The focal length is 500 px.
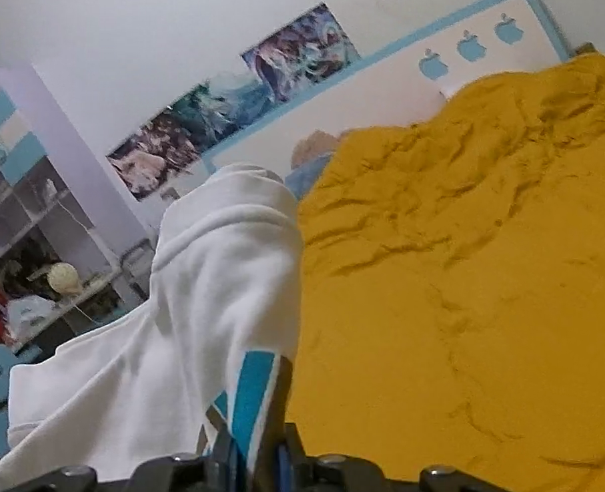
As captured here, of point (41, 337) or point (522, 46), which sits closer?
point (522, 46)

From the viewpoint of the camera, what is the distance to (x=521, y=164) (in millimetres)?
1054

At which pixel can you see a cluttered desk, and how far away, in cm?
[23,268], 251.5 cm

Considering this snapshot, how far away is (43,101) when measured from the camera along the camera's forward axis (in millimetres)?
2094

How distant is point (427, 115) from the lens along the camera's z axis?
1.79 metres

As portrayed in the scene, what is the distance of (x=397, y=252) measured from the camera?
108.7cm

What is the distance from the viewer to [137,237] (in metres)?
2.29

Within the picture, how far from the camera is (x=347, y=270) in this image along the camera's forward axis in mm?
1150

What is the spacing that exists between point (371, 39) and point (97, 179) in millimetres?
1380

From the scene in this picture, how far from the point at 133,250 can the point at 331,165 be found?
937 mm

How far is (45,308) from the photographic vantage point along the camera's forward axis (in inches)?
86.83

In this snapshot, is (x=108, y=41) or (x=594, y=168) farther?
(x=108, y=41)

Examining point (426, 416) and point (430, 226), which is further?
point (430, 226)

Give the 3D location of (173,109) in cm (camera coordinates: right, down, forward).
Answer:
(-55.0, -60.9, 207.8)

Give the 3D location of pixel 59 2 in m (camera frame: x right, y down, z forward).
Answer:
(-1.106, -1.206, 1.975)

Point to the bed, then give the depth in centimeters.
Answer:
(563, 301), 57.0 centimeters

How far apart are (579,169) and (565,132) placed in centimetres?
28.4

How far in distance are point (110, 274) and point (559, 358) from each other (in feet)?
5.99

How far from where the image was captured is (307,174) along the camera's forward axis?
1.66 m
